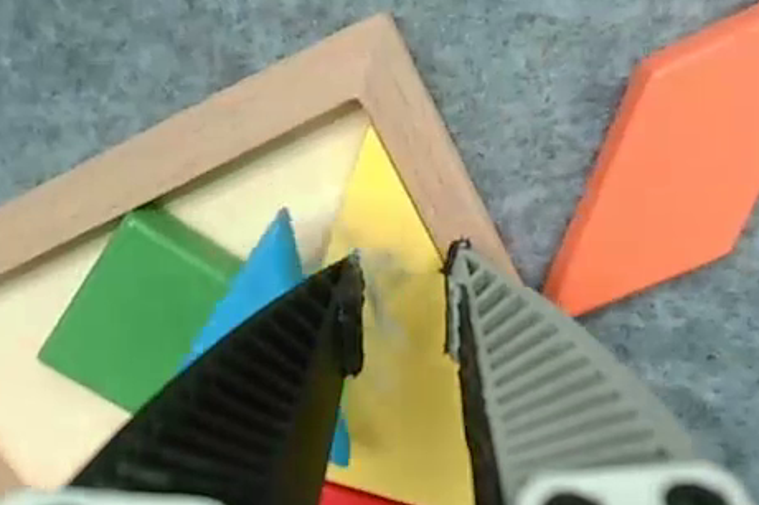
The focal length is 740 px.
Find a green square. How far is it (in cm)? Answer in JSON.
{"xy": [136, 304], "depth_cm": 13.1}
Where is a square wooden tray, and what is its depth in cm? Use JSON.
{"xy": [203, 126], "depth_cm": 12.1}
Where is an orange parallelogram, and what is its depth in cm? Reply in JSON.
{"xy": [707, 134], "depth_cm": 12.0}
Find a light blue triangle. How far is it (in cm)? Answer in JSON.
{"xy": [264, 283], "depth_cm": 12.5}
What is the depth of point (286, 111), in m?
0.120
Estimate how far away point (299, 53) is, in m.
0.120
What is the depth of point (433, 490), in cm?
14.2
